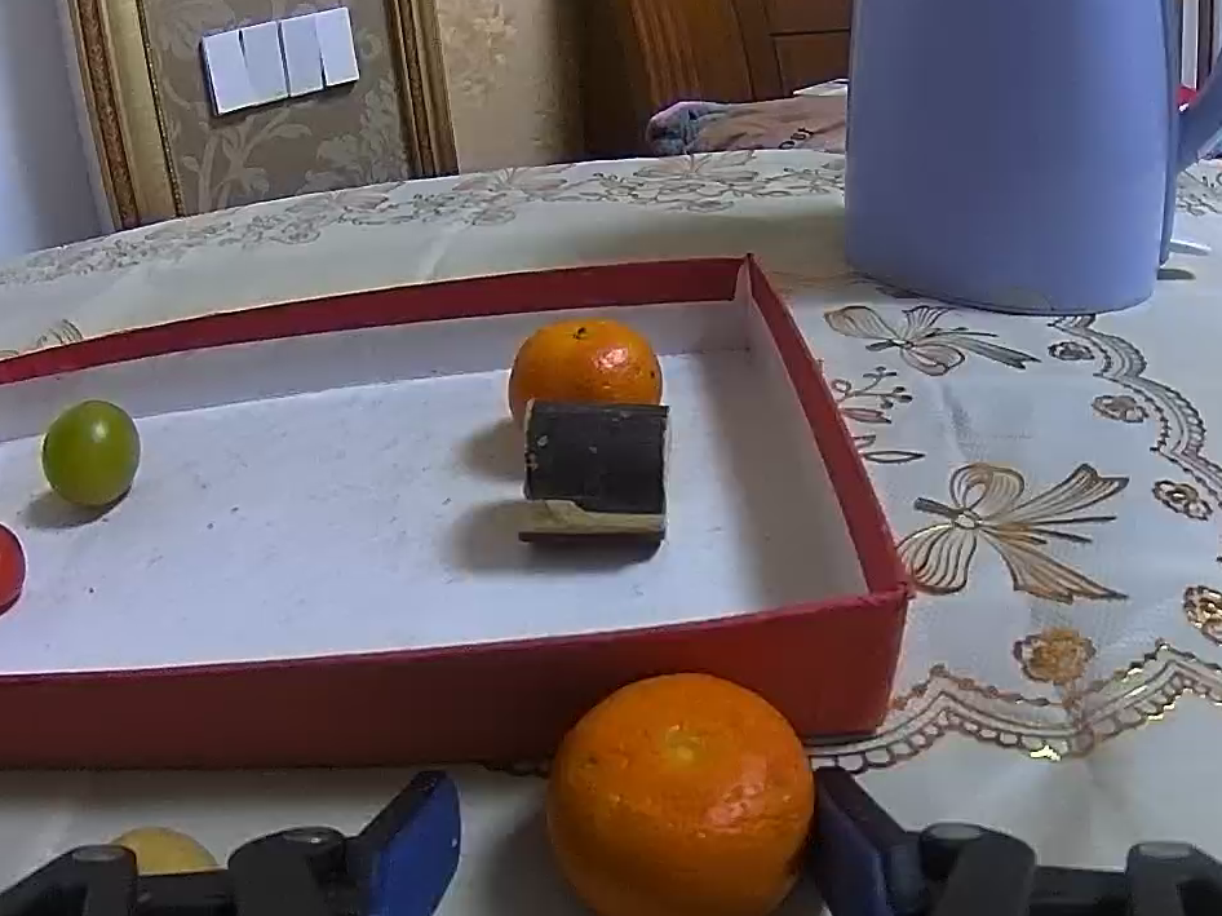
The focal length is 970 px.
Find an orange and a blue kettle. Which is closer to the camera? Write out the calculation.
Orange: pixel (676, 808), depth: about 12.2 cm
Blue kettle: pixel (1021, 137), depth: about 32.8 cm
Comparison: 12.2 < 32.8
Closer to the camera: orange
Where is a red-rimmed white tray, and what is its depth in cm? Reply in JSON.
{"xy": [310, 580], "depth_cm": 23.7}
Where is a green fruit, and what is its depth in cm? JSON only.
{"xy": [88, 446], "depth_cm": 26.7}
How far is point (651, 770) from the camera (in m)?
0.125
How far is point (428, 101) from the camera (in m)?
1.028
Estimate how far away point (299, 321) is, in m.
0.319
